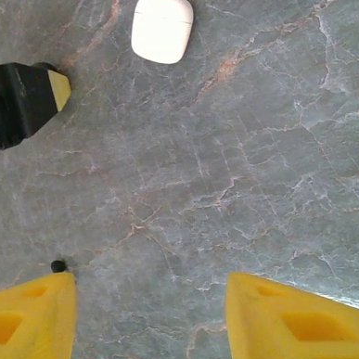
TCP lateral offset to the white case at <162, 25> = Right by 8 mm.
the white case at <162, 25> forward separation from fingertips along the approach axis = 185 mm.
